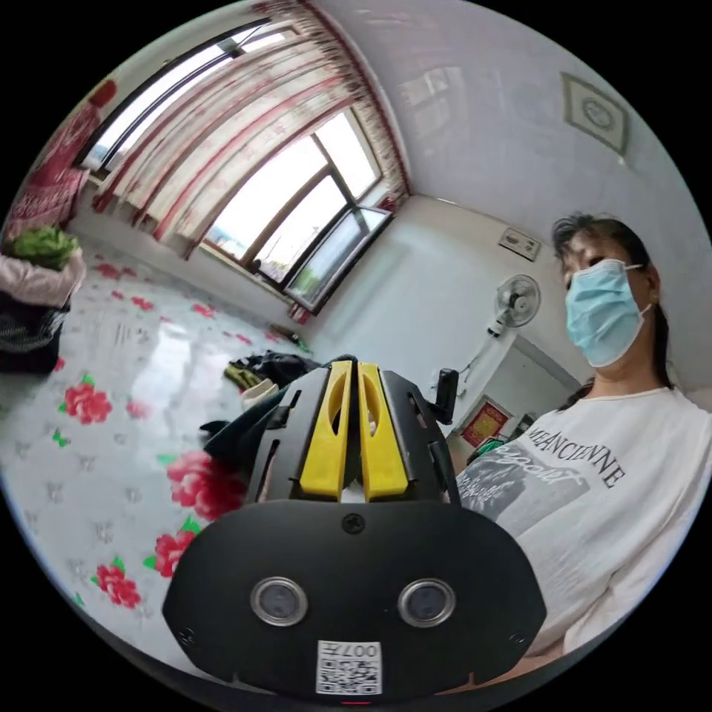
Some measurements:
The distance between the lens and point (281, 291) is 8.6 feet.
Of point (218, 341) and point (196, 377), the more remote from the camera is point (218, 341).
The camera depth at point (492, 286) is 7.0 feet.
The distance from the camera to point (420, 248) is 8.3 feet.
Measured from the camera, point (484, 328) is 6.9 feet away.
